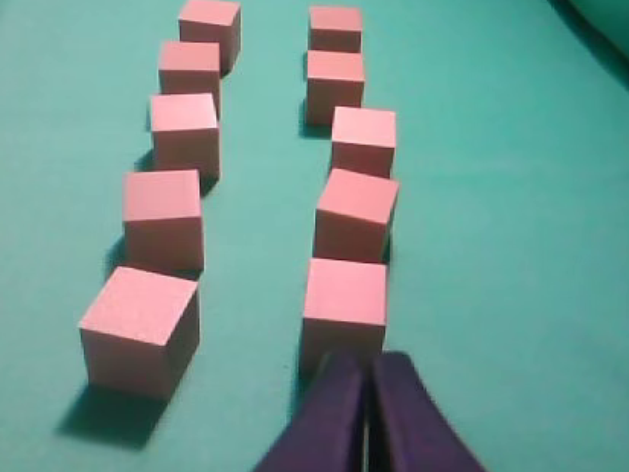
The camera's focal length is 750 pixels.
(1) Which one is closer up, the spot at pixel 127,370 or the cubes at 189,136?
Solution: spot at pixel 127,370
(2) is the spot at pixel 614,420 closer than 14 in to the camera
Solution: Yes
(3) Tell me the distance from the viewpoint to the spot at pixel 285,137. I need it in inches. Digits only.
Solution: 15.6
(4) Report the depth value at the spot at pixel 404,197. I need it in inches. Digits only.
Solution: 14.4
